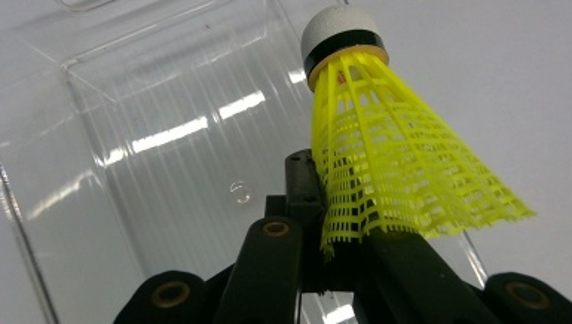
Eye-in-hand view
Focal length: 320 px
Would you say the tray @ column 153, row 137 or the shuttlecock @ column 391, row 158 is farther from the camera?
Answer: The tray.
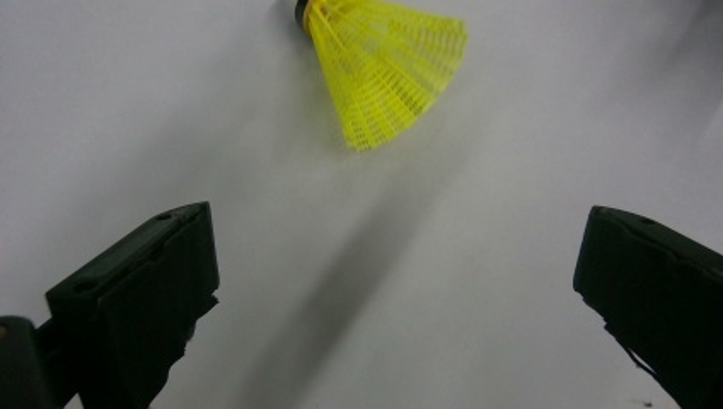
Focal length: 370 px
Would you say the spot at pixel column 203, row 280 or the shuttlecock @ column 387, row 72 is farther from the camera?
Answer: The shuttlecock @ column 387, row 72.
